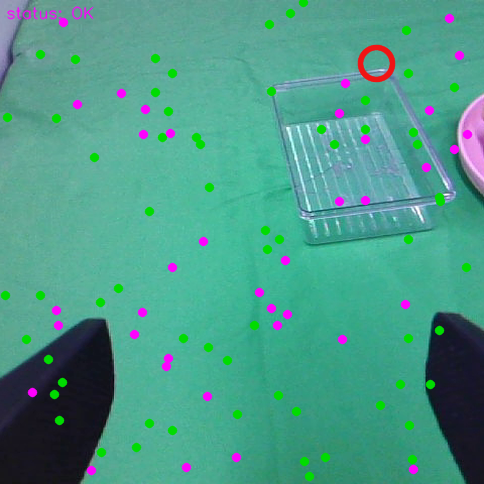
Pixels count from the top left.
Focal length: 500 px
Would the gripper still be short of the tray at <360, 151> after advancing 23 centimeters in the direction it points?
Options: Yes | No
Yes
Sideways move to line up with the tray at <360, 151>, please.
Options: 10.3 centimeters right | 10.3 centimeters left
10.3 centimeters right
